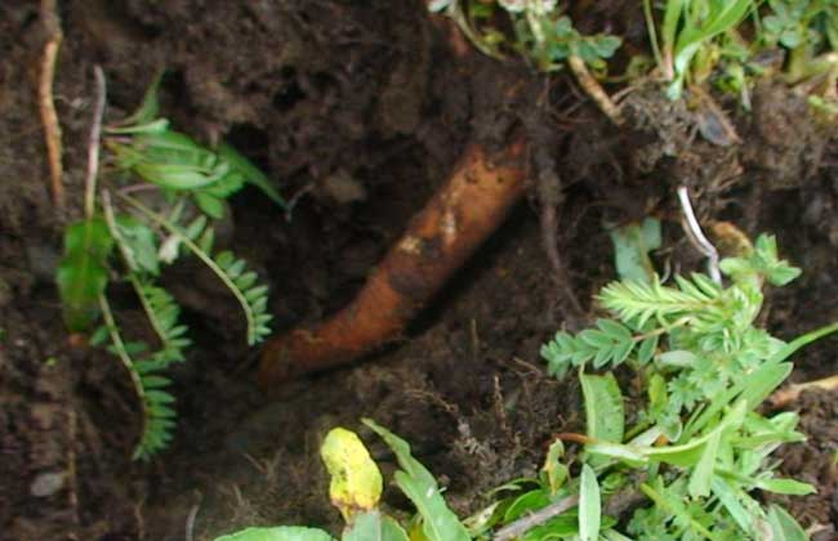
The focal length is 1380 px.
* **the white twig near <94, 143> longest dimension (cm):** 4.9
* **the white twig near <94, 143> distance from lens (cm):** 45.9
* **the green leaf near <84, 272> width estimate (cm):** 1.6
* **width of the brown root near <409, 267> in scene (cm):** 2.2
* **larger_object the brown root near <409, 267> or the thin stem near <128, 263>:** brown root
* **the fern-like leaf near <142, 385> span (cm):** 5.6
